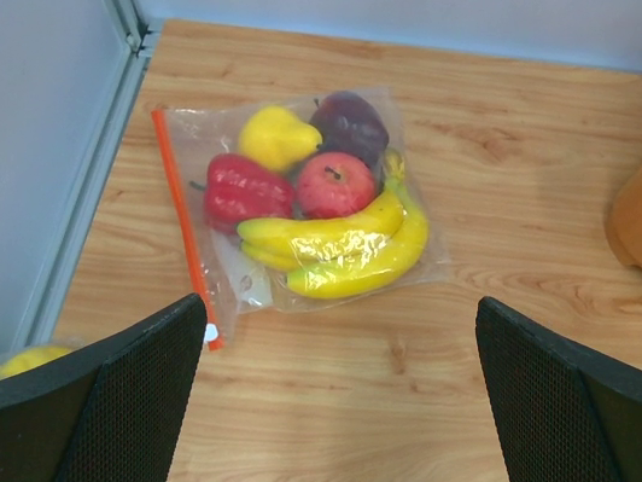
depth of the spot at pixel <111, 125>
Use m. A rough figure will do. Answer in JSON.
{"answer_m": 0.57}

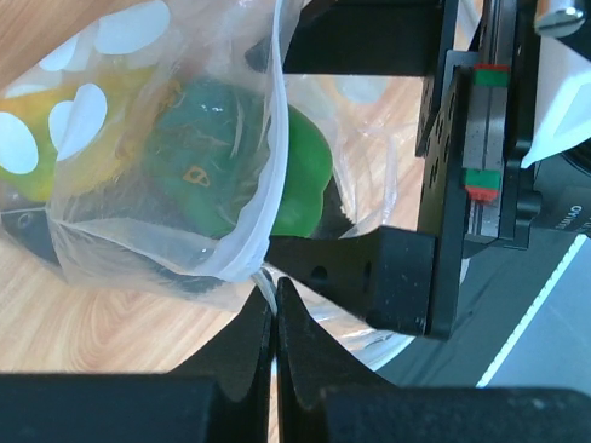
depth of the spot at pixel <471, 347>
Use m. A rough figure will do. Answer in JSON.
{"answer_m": 0.43}

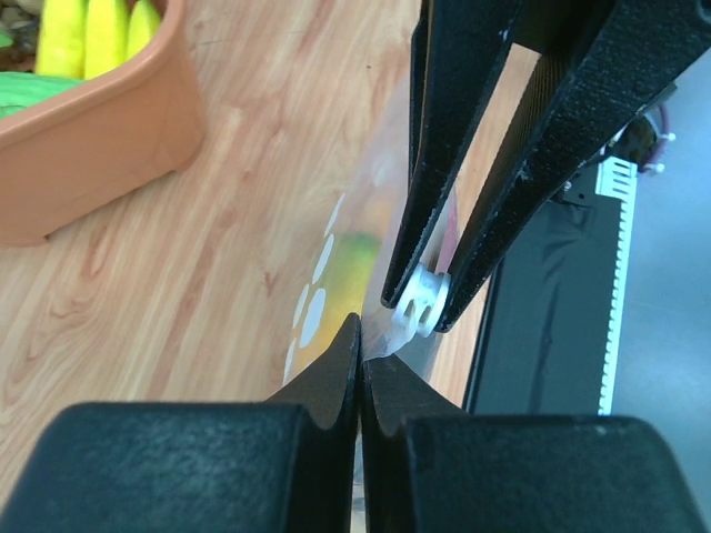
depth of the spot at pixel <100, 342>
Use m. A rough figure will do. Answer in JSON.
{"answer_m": 0.37}

